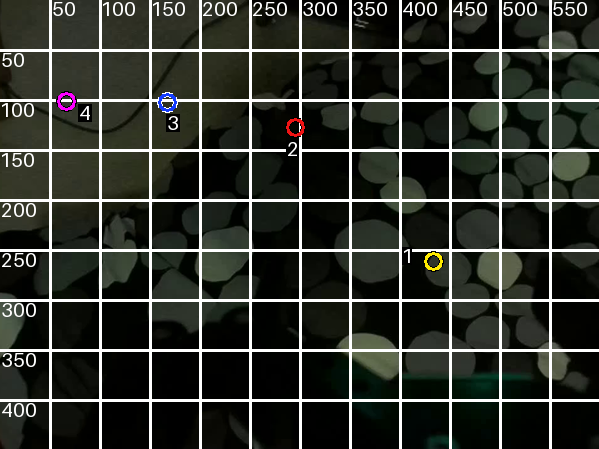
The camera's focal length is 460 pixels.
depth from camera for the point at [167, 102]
~1.42 m.
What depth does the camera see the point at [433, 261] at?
~0.57 m.
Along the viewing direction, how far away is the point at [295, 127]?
~0.66 m.
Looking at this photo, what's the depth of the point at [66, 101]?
~1.43 m.
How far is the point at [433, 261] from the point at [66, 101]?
~1.30 m.
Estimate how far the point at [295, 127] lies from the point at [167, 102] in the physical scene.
~0.88 m.
